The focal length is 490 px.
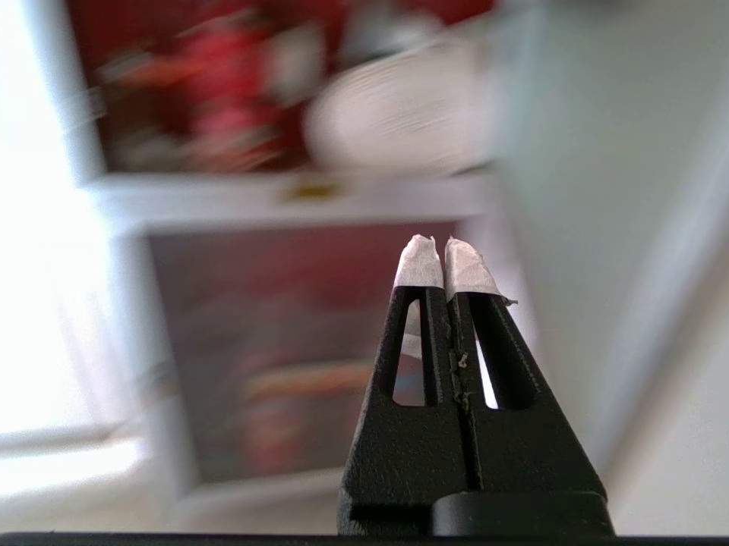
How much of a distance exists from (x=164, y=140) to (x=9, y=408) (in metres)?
0.85

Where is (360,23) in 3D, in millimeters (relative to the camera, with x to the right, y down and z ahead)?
(-5, -365, 720)

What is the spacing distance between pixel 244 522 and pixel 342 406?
18.73 inches

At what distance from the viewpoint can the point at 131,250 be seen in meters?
0.79

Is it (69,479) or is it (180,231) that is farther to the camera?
(69,479)

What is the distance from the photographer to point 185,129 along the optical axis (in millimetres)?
773

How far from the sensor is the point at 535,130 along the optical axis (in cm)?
70.0

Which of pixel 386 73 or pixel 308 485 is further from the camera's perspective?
pixel 308 485

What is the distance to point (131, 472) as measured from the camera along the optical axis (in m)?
1.34

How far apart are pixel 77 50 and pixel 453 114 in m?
0.53

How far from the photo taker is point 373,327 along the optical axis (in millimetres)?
954

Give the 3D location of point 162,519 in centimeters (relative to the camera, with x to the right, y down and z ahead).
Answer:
(-52.6, 64.5, 131.9)

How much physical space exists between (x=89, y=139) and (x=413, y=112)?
466 mm

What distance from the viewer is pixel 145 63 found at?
2.360 feet

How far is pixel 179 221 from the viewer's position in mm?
775

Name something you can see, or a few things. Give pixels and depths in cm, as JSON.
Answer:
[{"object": "cabinet", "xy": [275, 197], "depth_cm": 77.7}]

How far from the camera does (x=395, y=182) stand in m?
0.79
